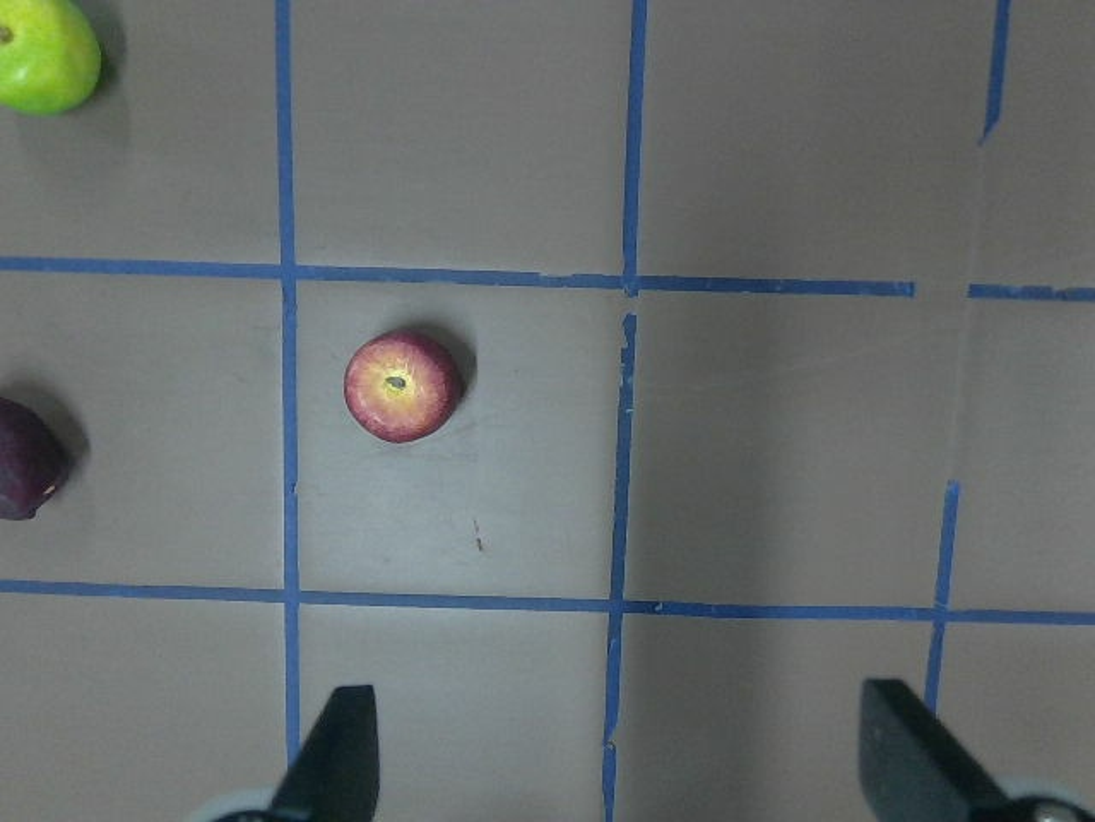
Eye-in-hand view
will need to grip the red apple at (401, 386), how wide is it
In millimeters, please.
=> 77 mm
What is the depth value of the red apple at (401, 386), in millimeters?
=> 501 mm
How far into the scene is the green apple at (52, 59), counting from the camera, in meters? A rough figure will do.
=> 0.48 m
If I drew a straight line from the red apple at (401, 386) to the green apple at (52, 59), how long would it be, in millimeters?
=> 288 mm
